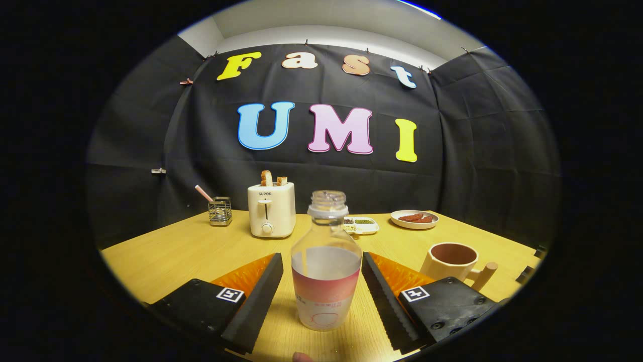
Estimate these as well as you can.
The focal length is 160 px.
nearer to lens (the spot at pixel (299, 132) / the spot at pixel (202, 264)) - the spot at pixel (202, 264)
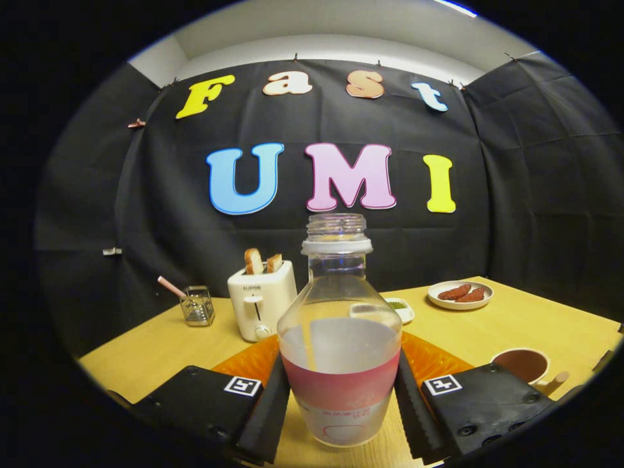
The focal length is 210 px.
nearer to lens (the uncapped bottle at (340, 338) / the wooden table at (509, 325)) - the uncapped bottle
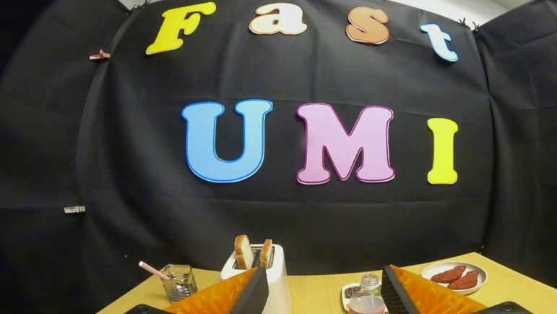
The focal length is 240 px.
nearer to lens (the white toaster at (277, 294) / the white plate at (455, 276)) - the white toaster
